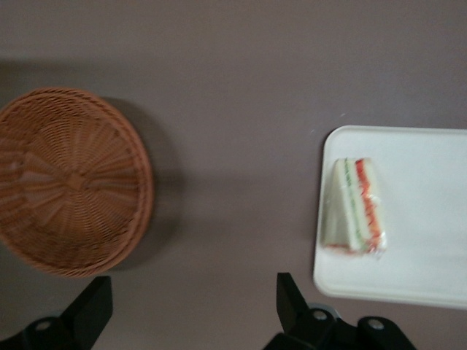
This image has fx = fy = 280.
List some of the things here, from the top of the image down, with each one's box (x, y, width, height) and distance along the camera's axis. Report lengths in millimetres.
1. brown wicker basket: [0, 88, 154, 189], 470 mm
2. white tray: [314, 125, 153, 183], 417 mm
3. wrapped sandwich: [323, 158, 64, 96], 353 mm

